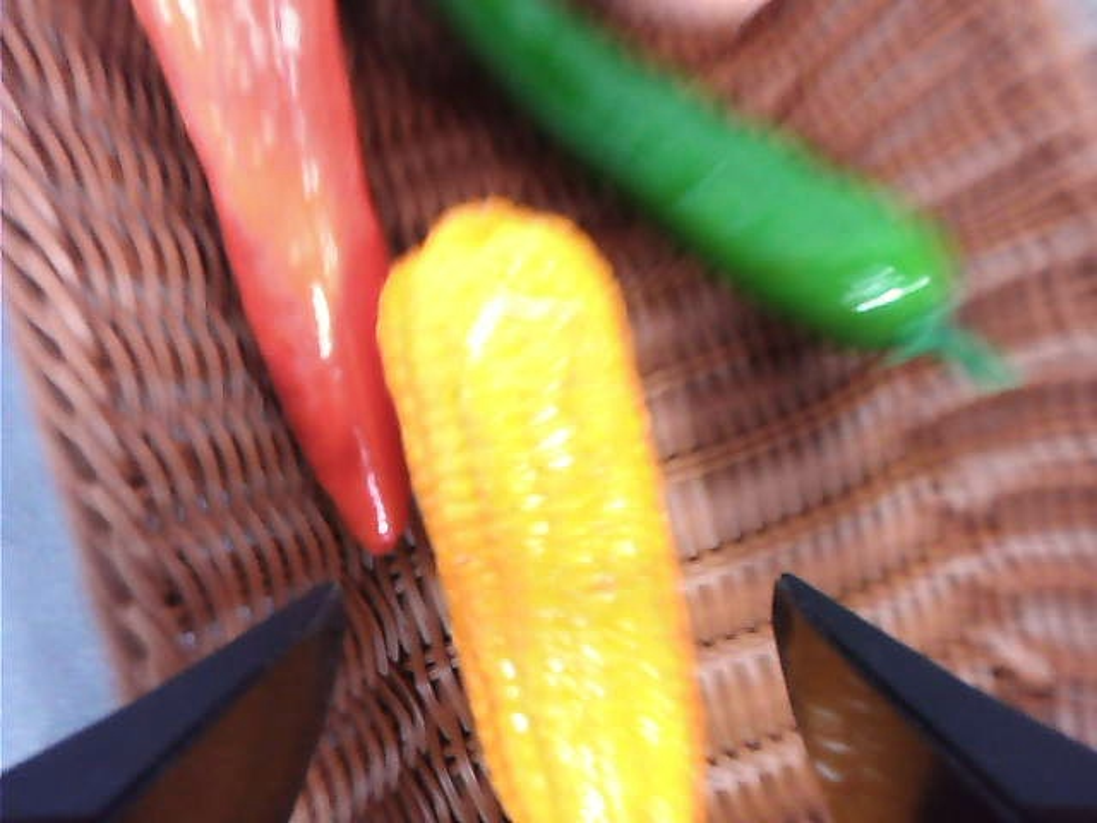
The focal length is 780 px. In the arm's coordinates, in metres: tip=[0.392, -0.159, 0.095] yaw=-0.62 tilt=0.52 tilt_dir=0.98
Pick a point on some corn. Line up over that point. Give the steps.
Corn: at (540, 532)
Spot straight below the gripper: (568, 593)
Error right in the image ≈ -0.005 m
Error up in the image ≈ 0.010 m
Image right, in the arm's axes = (cos(yaw), sin(yaw)) = (cos(-0.62), sin(-0.62)) = (0.814, -0.581)
Image up, in the arm's axes = (-sin(yaw), cos(yaw)) = (0.581, 0.814)
Move = error right × image right + error up × image up = -0.005 × (0.814, -0.581) + 0.010 × (0.581, 0.814) = (0.002, 0.011) m
Target = tip + move = (0.392, -0.159) + (0.002, 0.011) = (0.394, -0.148) m
Length of the move = √(0.002² + 0.011²) = 0.011 m
Lined up already (within 0.02 m)? 0.011 < 0.02, so yes
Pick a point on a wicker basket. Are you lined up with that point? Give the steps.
Wicker basket: at (823, 513)
Spot straight below the gripper: (568, 593)
Error right in the image ≈ 0.061 m
Error up in the image ≈ 0.015 m
Image right, in the arm's axes = (cos(yaw), sin(yaw)) = (cos(-0.62), sin(-0.62)) = (0.814, -0.581)
Image up, in the arm's axes = (-sin(yaw), cos(yaw)) = (0.581, 0.814)
Move = error right × image right + error up × image up = 0.061 × (0.814, -0.581) + 0.015 × (0.581, 0.814) = (0.058, -0.023) m
Target = tip + move = (0.392, -0.159) + (0.058, -0.023) = (0.450, -0.182) m
Length of the move = √(0.058² + (-0.023)²) = 0.062 m
Lined up (within 0.02 m)? 0.062 ≥ 0.02, so no
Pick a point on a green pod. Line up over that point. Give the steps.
Green pod: at (739, 189)
Spot straight below the gripper: (568, 593)
Error right in the image ≈ 0.037 m
Error up in the image ≈ 0.083 m
Image right, in the arm's axes = (cos(yaw), sin(yaw)) = (cos(-0.62), sin(-0.62)) = (0.814, -0.581)
Image up, in the arm's axes = (-sin(yaw), cos(yaw)) = (0.581, 0.814)
Move = error right × image right + error up × image up = 0.037 × (0.814, -0.581) + 0.083 × (0.581, 0.814) = (0.078, 0.046) m
Target = tip + move = (0.392, -0.159) + (0.078, 0.046) = (0.470, -0.113) m
Length of the move = √(0.078² + 0.046²) = 0.091 m
Lined up already (within 0.02 m)? 0.091 ≥ 0.02, so no
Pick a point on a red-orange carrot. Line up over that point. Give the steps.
Red-orange carrot: at (290, 223)
Spot straight below the gripper: (568, 593)
Error right in the image ≈ -0.055 m
Error up in the image ≈ 0.072 m
Image right, in the arm's axes = (cos(yaw), sin(yaw)) = (cos(-0.62), sin(-0.62)) = (0.814, -0.581)
Image up, in the arm's axes = (-sin(yaw), cos(yaw)) = (0.581, 0.814)
Move = error right × image right + error up × image up = -0.055 × (0.814, -0.581) + 0.072 × (0.581, 0.814) = (-0.003, 0.091) m
Target = tip + move = (0.392, -0.159) + (-0.003, 0.091) = (0.389, -0.068) m
Length of the move = √((-0.003)² + 0.091²) = 0.091 m
Lined up already (within 0.02 m)? 0.091 ≥ 0.02, so no
